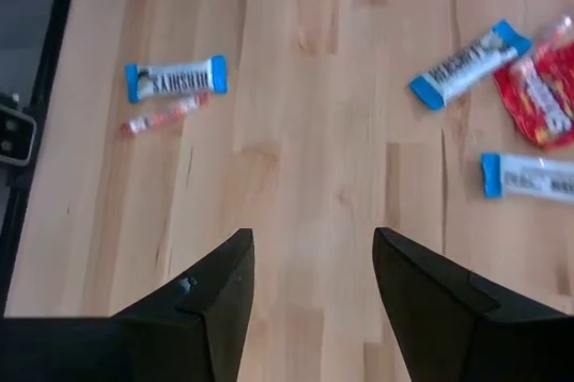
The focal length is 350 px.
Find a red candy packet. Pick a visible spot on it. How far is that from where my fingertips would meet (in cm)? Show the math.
Where the fingertips would meet: pixel (322, 246), depth ≈ 10.9 cm
Red candy packet: pixel (549, 95), depth ≈ 26.4 cm
Ahead = object depth - fingertip depth = 26.4 - 10.9 = 15.5 cm
Right of the fingertips ≈ 19.0 cm
Down from the fingertips ≈ -8.9 cm
Distance = √(ahead² + right² + down²) = √(15.5² + 19.0² + (-8.9)²) = 26.1 cm
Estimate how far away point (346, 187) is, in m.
0.281
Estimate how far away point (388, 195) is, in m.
0.276
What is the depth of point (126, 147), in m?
0.314
